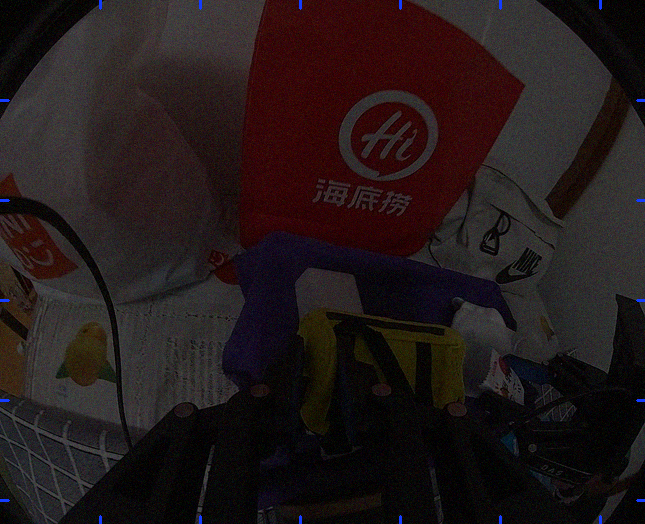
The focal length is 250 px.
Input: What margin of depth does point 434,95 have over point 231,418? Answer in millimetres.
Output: 74
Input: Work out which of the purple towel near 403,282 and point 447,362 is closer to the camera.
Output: point 447,362
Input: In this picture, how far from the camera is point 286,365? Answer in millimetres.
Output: 89
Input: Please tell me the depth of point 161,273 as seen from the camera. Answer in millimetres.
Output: 175
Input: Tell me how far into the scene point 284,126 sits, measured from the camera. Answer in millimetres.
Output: 156
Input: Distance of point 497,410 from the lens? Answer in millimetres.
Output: 139
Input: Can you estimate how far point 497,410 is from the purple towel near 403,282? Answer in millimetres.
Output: 176
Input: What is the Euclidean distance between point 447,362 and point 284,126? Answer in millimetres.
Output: 191
